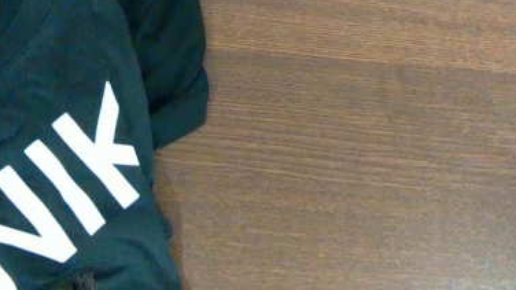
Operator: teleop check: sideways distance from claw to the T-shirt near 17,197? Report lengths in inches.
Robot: Taken left-right from the claw, the T-shirt near 17,197 is located 8.9 inches left.
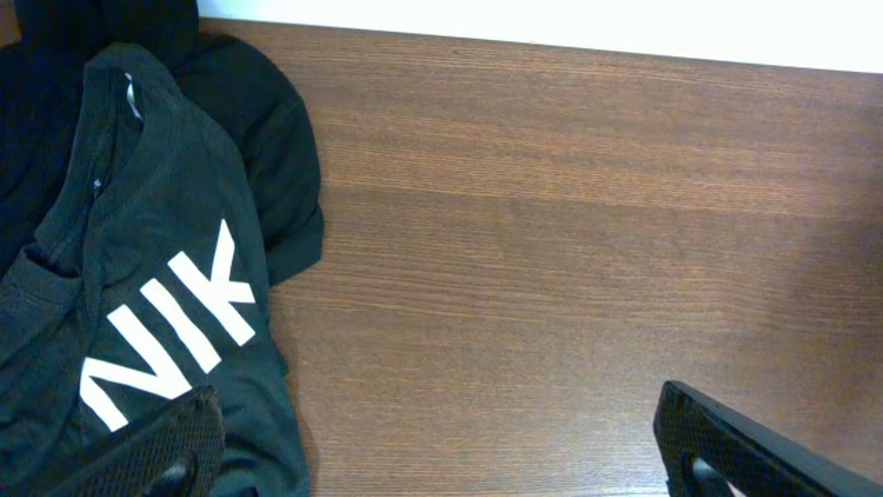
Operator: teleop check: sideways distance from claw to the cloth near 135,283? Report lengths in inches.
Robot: Taken left-right from the claw, the cloth near 135,283 is located 9.2 inches left.
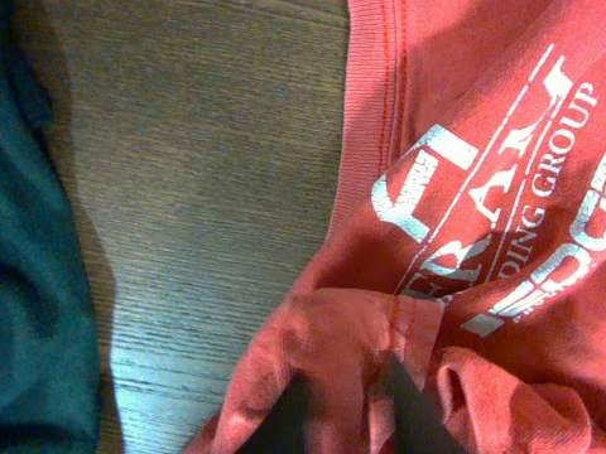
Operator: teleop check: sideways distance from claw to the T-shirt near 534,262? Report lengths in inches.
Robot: Taken left-right from the claw, the T-shirt near 534,262 is located 2.4 inches right.
